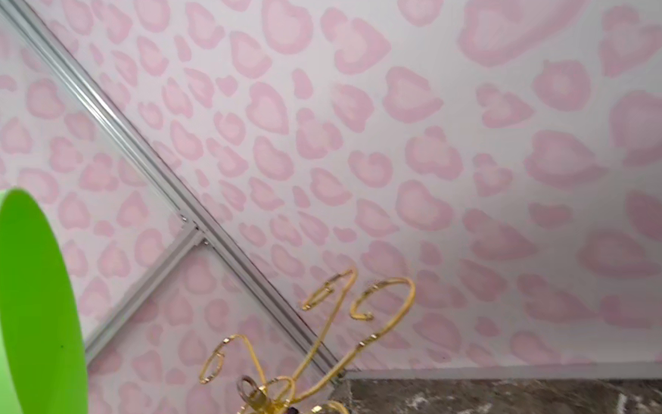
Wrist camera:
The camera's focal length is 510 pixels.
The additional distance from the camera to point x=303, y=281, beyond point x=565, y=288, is 266 millimetres.
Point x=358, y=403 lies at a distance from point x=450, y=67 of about 537 millimetres.
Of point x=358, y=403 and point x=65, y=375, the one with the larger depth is point x=358, y=403.
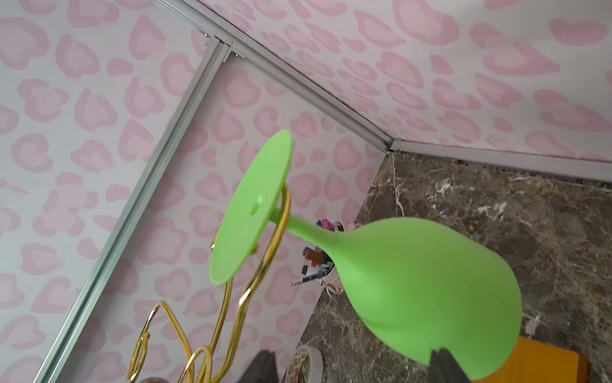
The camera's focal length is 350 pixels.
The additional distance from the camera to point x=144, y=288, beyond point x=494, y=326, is 517 millimetres.
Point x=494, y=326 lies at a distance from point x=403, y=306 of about 58 millimetres.
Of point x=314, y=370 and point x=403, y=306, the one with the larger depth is point x=314, y=370.
